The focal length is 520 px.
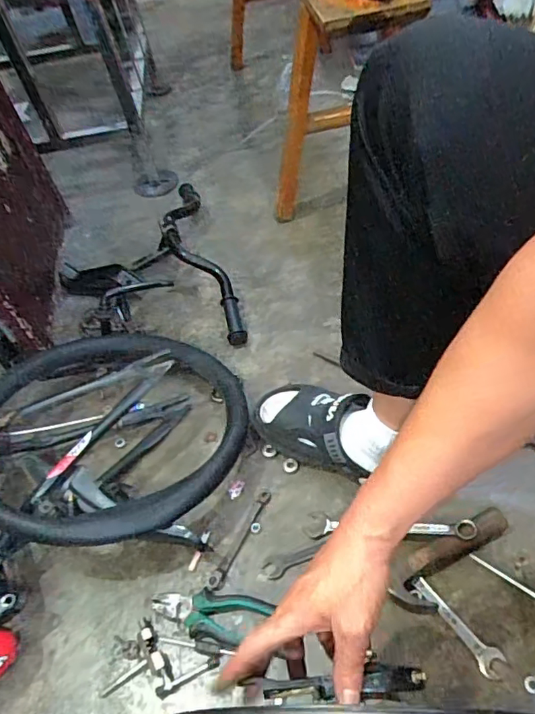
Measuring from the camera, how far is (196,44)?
5.277 feet

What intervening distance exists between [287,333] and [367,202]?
0.50 metres

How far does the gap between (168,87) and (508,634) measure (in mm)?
1467

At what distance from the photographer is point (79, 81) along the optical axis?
4.281 feet

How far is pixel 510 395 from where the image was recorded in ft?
1.02

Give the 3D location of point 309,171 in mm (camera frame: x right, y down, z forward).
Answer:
(98, -421, 1207)

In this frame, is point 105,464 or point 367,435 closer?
point 367,435

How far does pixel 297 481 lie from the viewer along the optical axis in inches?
28.47

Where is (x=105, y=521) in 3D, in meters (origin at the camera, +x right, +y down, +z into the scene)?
(-0.188, 0.193, 0.613)

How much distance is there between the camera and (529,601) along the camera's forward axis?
22.78 inches

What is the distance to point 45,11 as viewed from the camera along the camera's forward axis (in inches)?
55.13

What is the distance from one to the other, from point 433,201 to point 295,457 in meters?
0.43

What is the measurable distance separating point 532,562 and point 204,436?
0.47 meters

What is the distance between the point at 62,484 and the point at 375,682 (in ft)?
1.46

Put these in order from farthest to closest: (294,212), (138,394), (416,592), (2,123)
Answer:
1. (294,212)
2. (2,123)
3. (138,394)
4. (416,592)

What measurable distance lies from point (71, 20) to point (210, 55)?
0.37 m

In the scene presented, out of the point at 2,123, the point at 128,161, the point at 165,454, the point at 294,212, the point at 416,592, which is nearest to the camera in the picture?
the point at 416,592

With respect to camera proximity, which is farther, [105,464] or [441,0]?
[441,0]

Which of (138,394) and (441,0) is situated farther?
(441,0)

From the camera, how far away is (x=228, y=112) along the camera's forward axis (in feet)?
4.51

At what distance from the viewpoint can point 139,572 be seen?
670 millimetres

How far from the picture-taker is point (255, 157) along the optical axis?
1285 mm

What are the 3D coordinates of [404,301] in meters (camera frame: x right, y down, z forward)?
(0.121, -0.049, 0.458)
